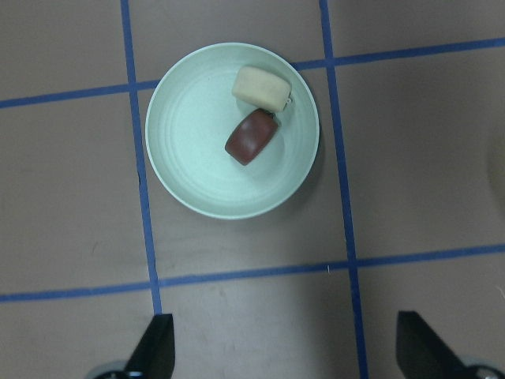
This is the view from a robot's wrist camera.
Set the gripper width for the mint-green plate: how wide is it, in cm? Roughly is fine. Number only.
20
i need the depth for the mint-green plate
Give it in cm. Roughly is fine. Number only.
44
